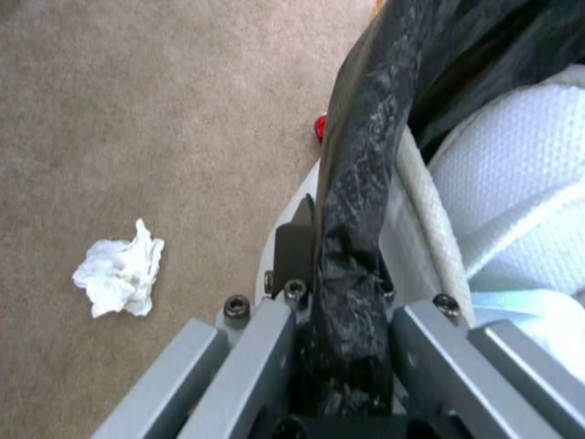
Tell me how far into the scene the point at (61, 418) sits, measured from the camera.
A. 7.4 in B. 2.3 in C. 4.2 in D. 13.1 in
D. 13.1 in
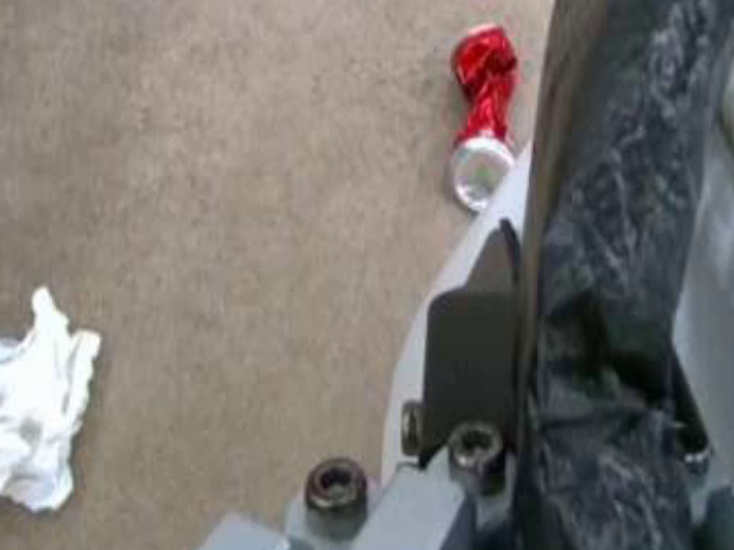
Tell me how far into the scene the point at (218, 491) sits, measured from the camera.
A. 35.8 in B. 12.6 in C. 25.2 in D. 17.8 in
D. 17.8 in
